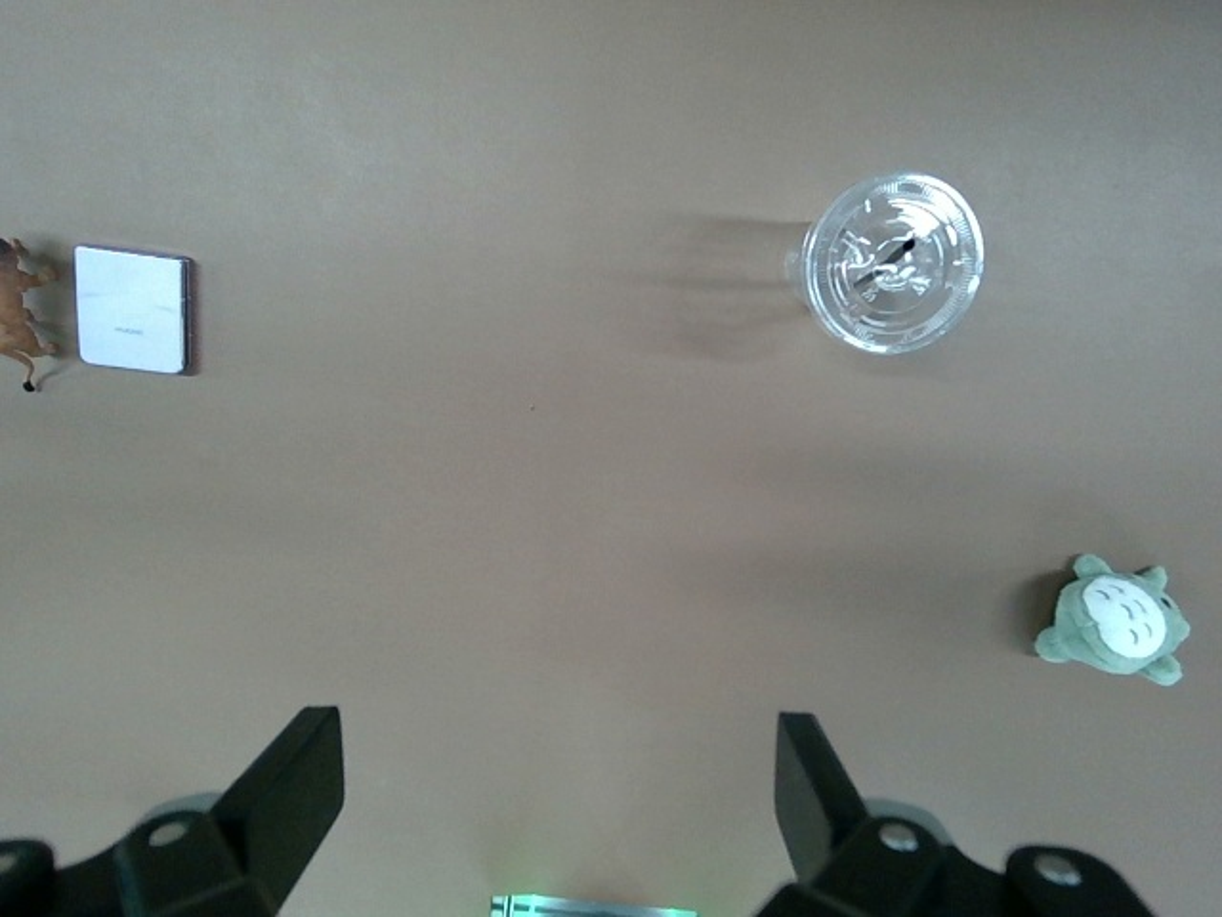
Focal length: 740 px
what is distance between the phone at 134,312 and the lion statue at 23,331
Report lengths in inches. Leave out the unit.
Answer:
3.1
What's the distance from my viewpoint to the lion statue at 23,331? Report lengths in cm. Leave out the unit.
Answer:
53.0
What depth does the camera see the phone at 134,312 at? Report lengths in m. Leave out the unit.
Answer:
0.534
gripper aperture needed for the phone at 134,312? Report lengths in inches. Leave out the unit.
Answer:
3.2
